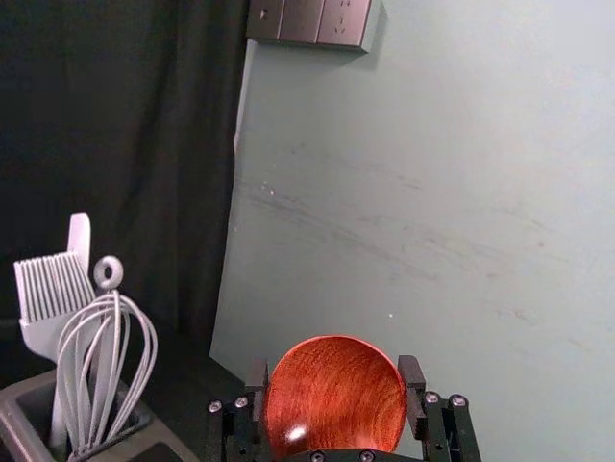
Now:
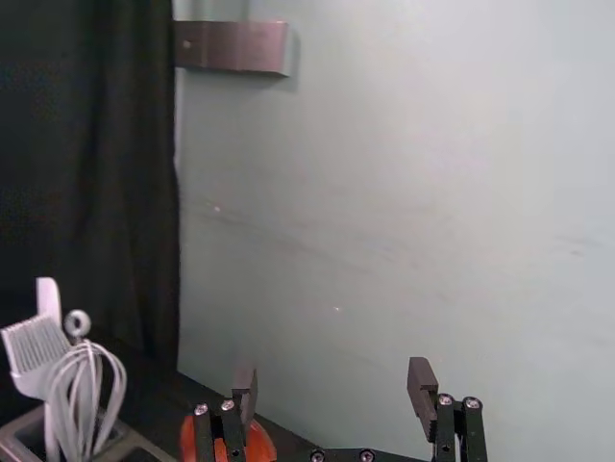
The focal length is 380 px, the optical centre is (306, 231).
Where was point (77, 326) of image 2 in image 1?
[107, 276]
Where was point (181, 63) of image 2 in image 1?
[253, 34]
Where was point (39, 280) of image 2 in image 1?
[74, 216]
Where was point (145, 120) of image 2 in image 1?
[210, 92]
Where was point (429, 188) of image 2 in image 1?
[522, 188]
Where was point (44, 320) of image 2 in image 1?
[69, 258]
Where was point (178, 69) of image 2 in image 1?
[249, 42]
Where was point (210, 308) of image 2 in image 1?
[251, 299]
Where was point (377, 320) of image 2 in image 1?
[437, 336]
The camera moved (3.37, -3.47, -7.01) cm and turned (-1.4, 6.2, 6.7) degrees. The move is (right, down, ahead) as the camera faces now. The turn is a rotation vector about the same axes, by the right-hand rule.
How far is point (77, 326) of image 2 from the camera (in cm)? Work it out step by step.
Same point in image 1: (107, 276)
Lens distortion: small
Corrected for the turn = (107, 276) rotated by (1.4, -6.2, -6.7) degrees = (59, 296)
Parallax in y = 296 - 326 = -30 px
Pixels from centre = 296 - 231 = 65 px
Depth = (focal length * move down - pixels from centre * move ahead) / parallax = (380 * (-3.47) - 65 * (-7.01)) / (-30) = (-1318.6 - (-455.65)) / (-30) = -862.95 / (-30) = 28.8 cm
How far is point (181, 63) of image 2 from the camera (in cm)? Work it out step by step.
Same point in image 1: (253, 34)
Lens distortion: small
Corrected for the turn = (253, 34) rotated by (1.4, -6.2, -6.7) degrees = (185, 27)
Parallax in y = 27 - 63 = -36 px
Pixels from centre = 27 - 231 = -204 px
Depth = (focal length * move down - pixels from centre * move ahead) / parallax = (380 * (-3.47) - (-204) * (-7.01)) / (-36) = (-1318.6 - 1430.04) / (-36) = -2748.64 / (-36) = 76.4 cm
